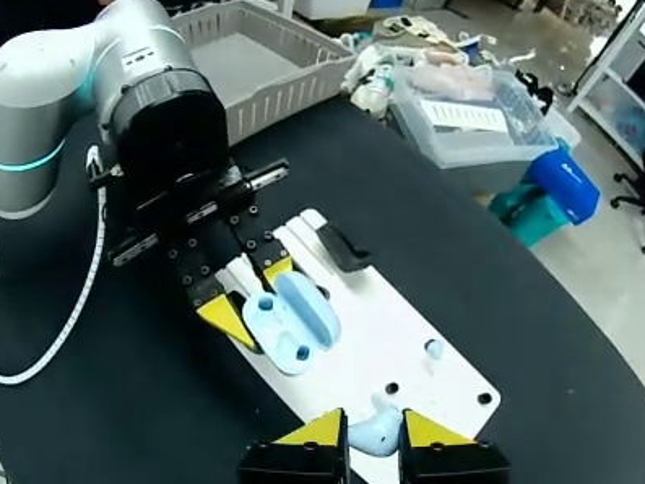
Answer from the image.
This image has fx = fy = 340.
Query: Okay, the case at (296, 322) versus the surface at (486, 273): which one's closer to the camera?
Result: the case at (296, 322)
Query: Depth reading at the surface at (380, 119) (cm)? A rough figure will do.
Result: 83 centimeters
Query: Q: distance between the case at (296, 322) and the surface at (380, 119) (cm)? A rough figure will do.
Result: 76 centimeters
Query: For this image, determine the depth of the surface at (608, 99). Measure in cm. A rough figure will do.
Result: 196 centimeters
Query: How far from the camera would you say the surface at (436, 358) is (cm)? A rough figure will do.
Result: 29 centimeters
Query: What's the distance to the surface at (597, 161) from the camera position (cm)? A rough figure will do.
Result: 189 centimeters
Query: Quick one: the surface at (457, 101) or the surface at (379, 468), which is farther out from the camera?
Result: the surface at (457, 101)
